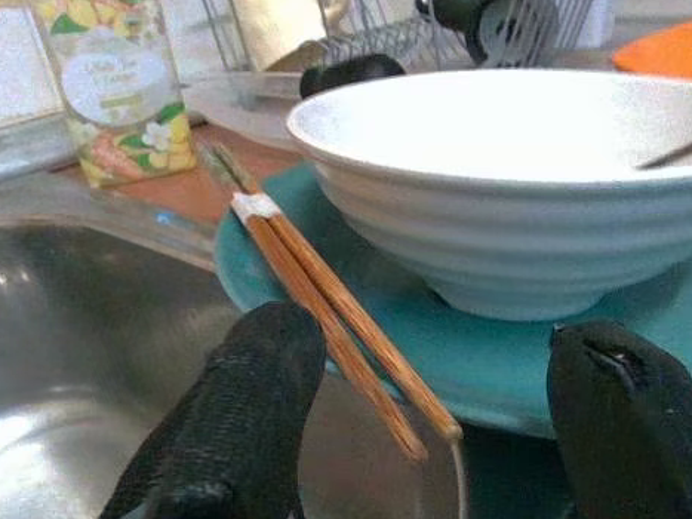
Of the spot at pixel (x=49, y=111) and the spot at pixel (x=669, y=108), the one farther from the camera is the spot at pixel (x=49, y=111).
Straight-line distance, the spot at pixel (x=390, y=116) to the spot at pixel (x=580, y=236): 130 millimeters.
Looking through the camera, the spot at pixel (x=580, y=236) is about 150 millimeters away.
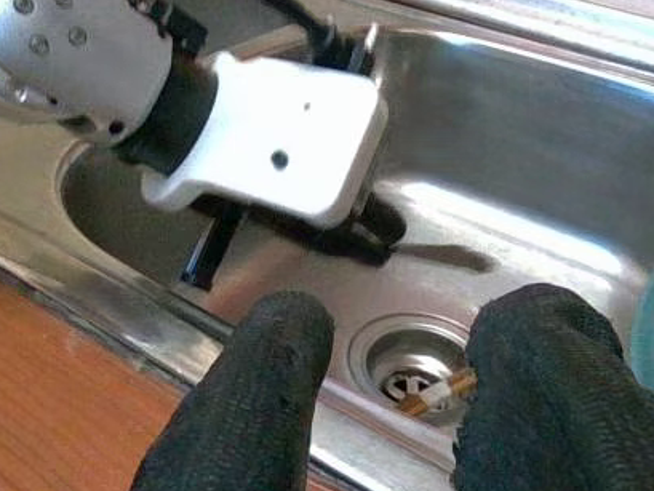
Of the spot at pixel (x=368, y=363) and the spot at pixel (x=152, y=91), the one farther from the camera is the spot at pixel (x=368, y=363).
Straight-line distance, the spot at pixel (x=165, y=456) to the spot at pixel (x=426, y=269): 467 millimeters.
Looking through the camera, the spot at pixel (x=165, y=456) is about 66 millimeters away.
